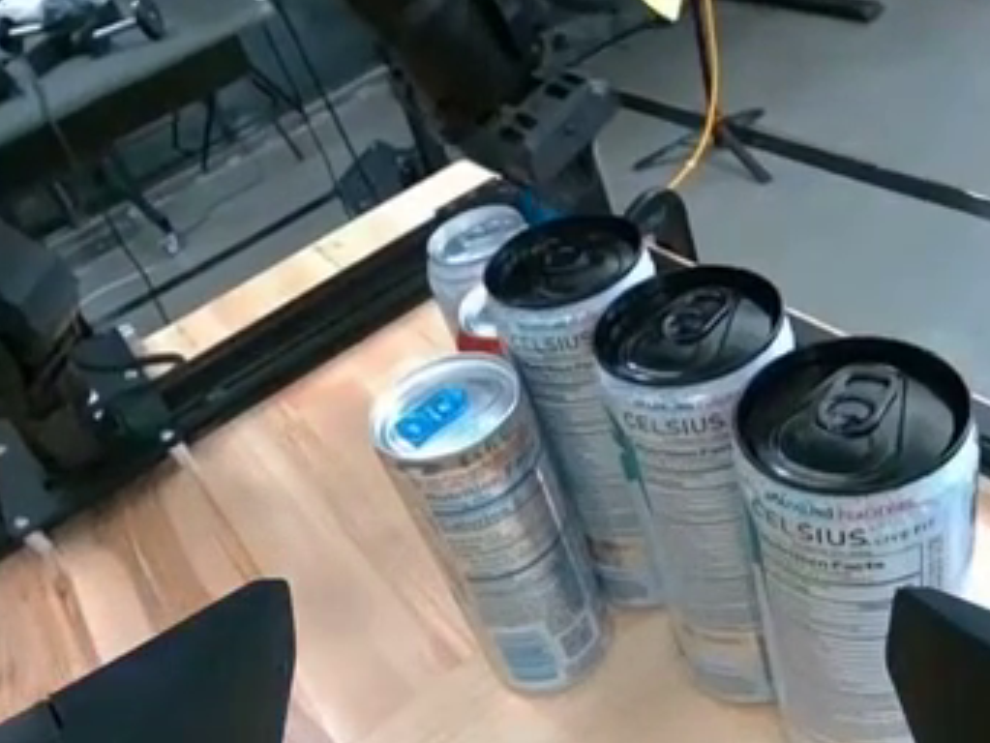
How much lateral travel brings the tool tip in line with the can at (860, 442) in millimetres? Answer in a sentence.
=> Centering the tool tip on the can at (860, 442) calls for a sideways translation of 66 millimeters to the right.
What is the forward (approach-axis) distance from the jaw tips to the can at (860, 442) in millimetres? Answer in a sentence.
=> Projected onto the approach axis, the distance from the fingertips to the can at (860, 442) comes to 108 millimeters.
